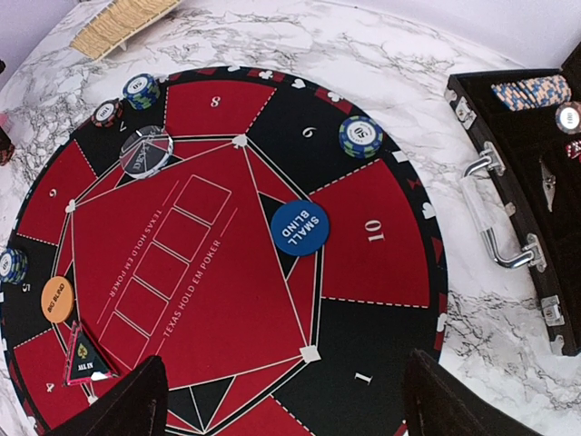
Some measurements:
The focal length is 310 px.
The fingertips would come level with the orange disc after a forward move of 13.0 cm.
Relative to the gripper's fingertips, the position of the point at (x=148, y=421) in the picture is lower.
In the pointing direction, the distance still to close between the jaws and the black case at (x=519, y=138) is 19.9 cm.
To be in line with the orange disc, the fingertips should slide 22.8 cm left.
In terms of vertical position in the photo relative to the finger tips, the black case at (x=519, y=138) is further up.
